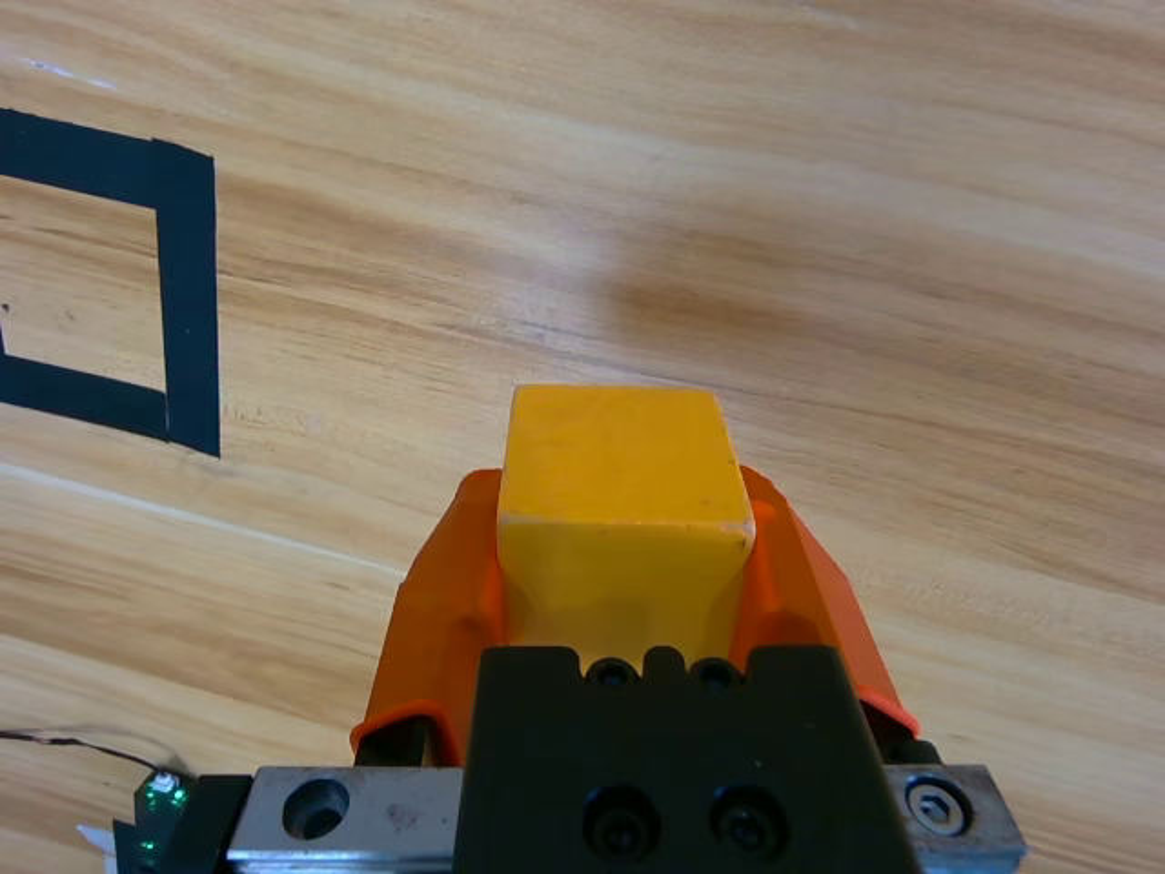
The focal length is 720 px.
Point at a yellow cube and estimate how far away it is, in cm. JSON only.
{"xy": [625, 514], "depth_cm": 11.5}
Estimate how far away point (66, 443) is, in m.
0.262
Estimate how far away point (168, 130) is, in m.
0.207
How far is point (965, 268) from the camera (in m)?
0.190
